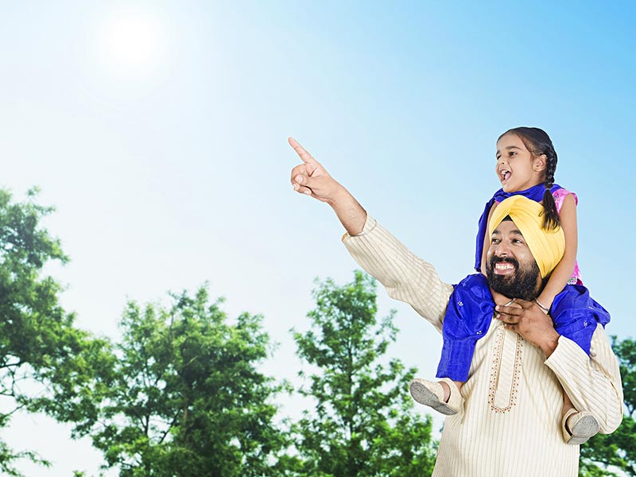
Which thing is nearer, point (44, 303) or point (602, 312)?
point (602, 312)

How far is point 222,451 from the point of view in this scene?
16.3m

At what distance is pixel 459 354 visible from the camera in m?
2.31

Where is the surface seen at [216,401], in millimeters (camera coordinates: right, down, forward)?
(-2352, 3794, 17084)

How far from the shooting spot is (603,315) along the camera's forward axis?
2.32m

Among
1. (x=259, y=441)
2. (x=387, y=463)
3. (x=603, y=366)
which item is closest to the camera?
(x=603, y=366)

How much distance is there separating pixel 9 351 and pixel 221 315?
501 centimetres

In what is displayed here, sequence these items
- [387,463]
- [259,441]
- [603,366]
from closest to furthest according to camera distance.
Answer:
[603,366]
[387,463]
[259,441]

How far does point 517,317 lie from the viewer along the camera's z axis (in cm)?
227

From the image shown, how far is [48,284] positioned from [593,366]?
16.7 meters

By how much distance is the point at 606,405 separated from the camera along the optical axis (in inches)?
85.3

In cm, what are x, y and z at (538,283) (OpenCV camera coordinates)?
(71, 14, 235)

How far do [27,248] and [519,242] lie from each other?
1702cm

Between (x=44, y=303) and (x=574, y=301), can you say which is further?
(x=44, y=303)

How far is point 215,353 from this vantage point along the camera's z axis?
1793cm

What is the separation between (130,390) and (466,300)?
1631cm

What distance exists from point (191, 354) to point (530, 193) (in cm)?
1622

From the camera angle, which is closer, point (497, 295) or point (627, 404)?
point (497, 295)

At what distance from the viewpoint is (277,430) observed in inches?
650

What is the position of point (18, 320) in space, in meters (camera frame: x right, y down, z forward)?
(-6.74, 1.85, 16.67)

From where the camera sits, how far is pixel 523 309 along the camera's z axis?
2.26 metres

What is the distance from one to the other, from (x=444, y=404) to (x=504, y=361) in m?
0.25

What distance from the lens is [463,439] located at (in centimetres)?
228
